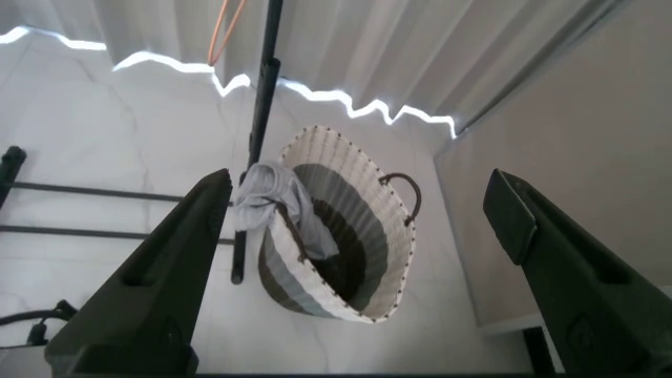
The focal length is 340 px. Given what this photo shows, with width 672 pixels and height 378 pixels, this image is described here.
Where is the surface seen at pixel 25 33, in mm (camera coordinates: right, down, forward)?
(-1185, -603, 1297)

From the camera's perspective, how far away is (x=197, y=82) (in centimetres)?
144.0

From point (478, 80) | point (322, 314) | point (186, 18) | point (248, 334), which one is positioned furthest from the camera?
point (478, 80)

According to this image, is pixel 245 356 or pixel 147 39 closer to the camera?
pixel 245 356

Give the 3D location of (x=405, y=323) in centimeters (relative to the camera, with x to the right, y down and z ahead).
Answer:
(26.3, 48.4, 121.2)

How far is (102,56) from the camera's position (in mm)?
1360

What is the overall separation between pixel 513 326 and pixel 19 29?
211.8 cm

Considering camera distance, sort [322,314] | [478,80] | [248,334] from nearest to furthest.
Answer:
1. [322,314]
2. [248,334]
3. [478,80]

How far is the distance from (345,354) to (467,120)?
120.9 cm

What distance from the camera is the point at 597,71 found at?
1.018m

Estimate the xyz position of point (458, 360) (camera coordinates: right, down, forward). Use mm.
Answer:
(453, 618, 1209)

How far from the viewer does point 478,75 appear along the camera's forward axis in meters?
1.468

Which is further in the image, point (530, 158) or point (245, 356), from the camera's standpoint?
point (530, 158)

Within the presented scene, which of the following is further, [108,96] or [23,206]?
[108,96]

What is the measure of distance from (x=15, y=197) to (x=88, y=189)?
19.3cm

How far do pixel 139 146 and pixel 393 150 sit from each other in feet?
3.453

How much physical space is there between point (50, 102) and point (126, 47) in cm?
34.6

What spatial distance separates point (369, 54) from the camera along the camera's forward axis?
138.7 centimetres

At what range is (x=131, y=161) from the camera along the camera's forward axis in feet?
3.950

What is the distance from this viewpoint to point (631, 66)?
938 millimetres

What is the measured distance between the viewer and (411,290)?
127.6 centimetres

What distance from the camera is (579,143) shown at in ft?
3.428

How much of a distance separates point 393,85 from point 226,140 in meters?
0.772
